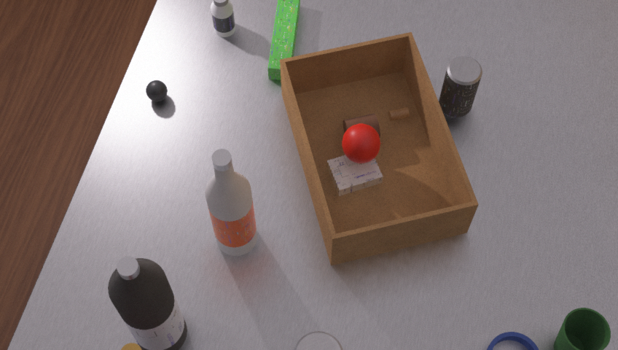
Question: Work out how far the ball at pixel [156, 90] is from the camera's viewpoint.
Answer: 1.64m.

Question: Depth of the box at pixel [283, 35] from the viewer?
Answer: 1.71m.

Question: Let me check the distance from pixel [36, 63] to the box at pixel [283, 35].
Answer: 1.13m.

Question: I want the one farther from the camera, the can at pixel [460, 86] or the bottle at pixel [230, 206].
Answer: The can.

